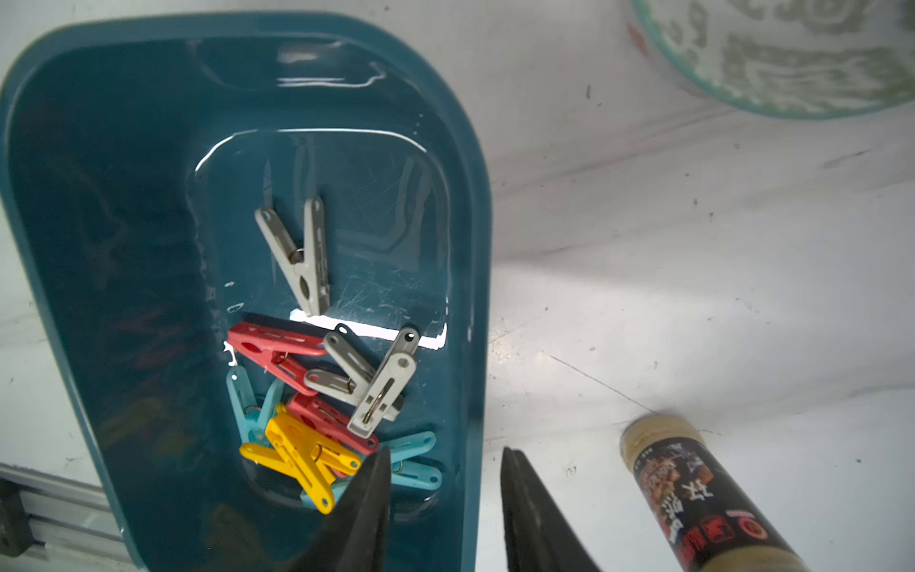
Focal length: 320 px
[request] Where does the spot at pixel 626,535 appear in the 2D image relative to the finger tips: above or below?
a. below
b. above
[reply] a
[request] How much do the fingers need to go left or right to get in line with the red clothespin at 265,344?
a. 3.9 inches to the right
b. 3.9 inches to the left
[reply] b
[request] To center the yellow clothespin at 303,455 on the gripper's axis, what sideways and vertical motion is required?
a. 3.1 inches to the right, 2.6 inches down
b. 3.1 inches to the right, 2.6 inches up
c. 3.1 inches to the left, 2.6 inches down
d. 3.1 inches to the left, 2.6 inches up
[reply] c
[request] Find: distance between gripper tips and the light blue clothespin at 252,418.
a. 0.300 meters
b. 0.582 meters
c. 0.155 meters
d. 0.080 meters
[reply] c
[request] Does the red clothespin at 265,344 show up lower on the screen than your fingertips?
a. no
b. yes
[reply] a
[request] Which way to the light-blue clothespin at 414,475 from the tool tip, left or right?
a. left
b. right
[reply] a
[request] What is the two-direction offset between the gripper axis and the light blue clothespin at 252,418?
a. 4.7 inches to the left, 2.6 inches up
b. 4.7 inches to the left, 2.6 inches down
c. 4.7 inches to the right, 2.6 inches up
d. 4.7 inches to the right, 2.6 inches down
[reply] b
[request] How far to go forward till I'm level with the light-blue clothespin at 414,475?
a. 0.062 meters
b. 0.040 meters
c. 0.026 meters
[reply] a
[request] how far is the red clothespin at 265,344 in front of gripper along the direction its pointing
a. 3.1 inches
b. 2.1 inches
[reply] a
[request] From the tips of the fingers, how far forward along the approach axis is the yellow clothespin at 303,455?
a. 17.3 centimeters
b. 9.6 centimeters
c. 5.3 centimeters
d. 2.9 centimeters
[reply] c
